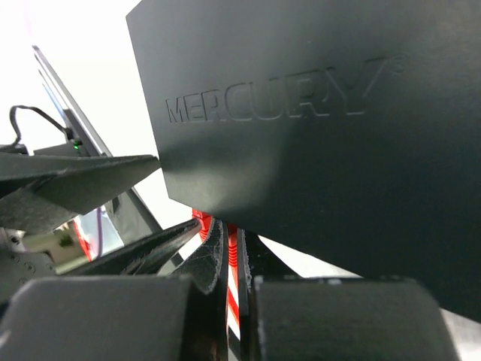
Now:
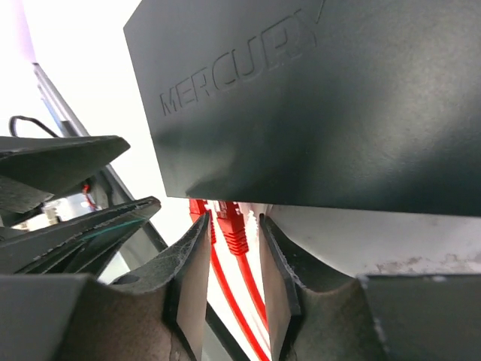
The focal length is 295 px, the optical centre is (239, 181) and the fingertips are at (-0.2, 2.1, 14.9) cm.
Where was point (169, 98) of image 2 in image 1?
[175, 107]
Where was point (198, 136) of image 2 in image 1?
[206, 156]
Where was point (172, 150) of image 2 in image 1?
[177, 158]
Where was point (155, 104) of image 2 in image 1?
[160, 107]
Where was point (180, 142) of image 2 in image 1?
[186, 154]
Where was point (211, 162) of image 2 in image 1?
[219, 186]
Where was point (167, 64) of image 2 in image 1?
[174, 68]
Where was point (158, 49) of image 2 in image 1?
[164, 51]
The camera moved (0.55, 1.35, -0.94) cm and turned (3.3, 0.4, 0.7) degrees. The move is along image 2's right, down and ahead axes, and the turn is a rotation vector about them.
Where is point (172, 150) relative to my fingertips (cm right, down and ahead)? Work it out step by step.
In image 1: (177, 158)
Lens distortion: small
Corrected for the turn = (177, 158) rotated by (-3.3, -0.4, -0.7) degrees = (175, 176)
Parallax in y = 176 - 150 = 26 px
Pixels from centre = 176 - 181 = -5 px
Depth = (focal length · move down - pixels from centre · move ahead) / parallax = (295 · 1.35 - (-5) · (-0.94)) / 26 = (398.25 - 4.7) / 26 = 393.55 / 26 = 15.1 cm
Right of the camera = (x - centre x) · depth / focal length = (172 - 239) · 15.1 / 295 = -3.4 cm
Down from the camera = (y - centre y) · depth / focal length = (150 - 181) · 15.1 / 295 = -1.6 cm
From the fingertips = (right, down, depth) - fingertips = (-3.4, -1.6, 15.1) - (-0.2, 2.1, 14.9) = (-3.2, -3.7, 0.2) cm
Is that point where the fingertips would close? no
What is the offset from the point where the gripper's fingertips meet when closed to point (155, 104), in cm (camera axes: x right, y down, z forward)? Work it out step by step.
In image 1: (160, 107)
Lens distortion: small
Corrected for the turn = (160, 107) rotated by (-3.3, -0.4, -0.7) degrees = (158, 126)
Parallax in y = 126 - 104 = 22 px
Pixels from centre = 126 - 181 = -55 px
Depth = (focal length · move down - pixels from centre · move ahead) / parallax = (295 · 1.35 - (-55) · (-0.94)) / 22 = (398.25 - 51.7) / 22 = 346.55 / 22 = 15.8 cm
Right of the camera = (x - centre x) · depth / focal length = (155 - 239) · 15.8 / 295 = -4.5 cm
Down from the camera = (y - centre y) · depth / focal length = (104 - 181) · 15.8 / 295 = -4.1 cm
From the fingertips = (right, down, depth) - fingertips = (-4.5, -4.1, 15.8) - (-0.2, 2.1, 14.9) = (-4.3, -6.2, 0.9) cm
Is that point where the fingertips would close? no
